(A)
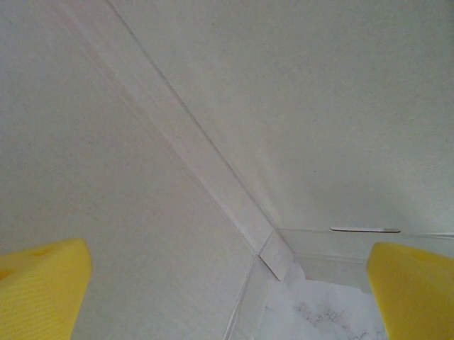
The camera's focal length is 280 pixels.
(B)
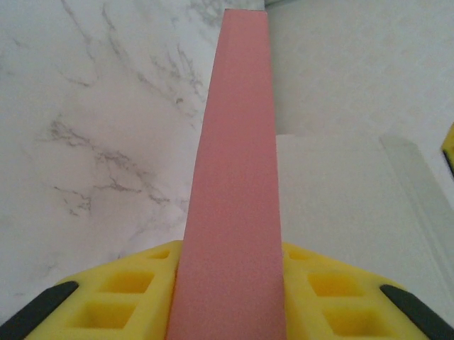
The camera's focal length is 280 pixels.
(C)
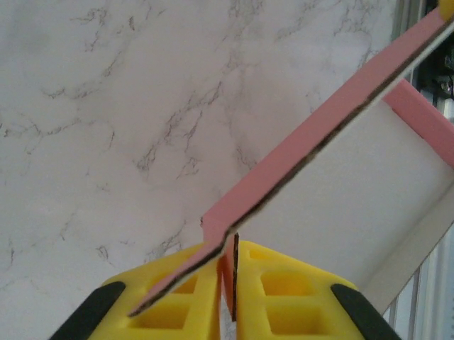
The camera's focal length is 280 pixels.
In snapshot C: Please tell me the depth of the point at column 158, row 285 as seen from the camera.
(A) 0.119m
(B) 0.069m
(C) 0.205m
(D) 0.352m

B

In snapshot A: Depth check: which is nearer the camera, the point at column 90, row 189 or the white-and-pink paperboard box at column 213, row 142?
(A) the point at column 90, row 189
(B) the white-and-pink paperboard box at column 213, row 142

A

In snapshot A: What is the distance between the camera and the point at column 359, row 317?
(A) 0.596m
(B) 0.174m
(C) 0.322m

C

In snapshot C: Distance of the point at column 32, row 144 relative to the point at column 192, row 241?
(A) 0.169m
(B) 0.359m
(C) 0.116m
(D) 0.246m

A

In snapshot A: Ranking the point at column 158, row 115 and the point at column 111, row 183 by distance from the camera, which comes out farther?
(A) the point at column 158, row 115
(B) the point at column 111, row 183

A

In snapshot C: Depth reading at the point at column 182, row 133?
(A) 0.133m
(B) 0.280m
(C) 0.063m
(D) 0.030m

B

